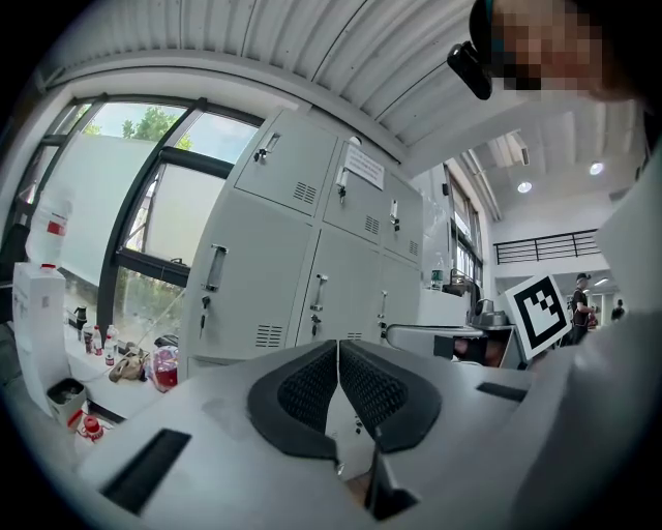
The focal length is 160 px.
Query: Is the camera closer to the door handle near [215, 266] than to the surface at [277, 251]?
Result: yes
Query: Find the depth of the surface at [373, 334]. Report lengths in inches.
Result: about 22.3 inches
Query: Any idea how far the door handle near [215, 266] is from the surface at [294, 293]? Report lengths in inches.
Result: about 8.6 inches
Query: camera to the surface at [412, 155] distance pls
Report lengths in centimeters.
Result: about 141.8 centimeters
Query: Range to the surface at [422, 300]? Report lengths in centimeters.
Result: about 72.7 centimeters
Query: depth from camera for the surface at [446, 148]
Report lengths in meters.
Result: about 1.115 meters
